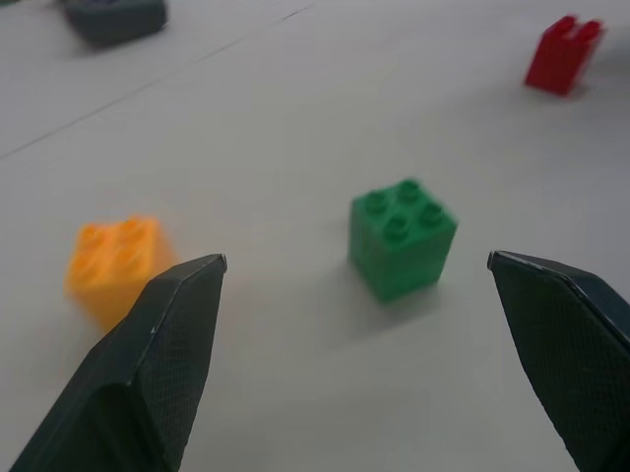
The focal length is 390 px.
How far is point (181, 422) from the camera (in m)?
0.07
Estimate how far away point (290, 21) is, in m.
0.38
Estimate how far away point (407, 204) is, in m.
0.15
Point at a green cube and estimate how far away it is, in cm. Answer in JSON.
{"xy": [402, 238], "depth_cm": 13.8}
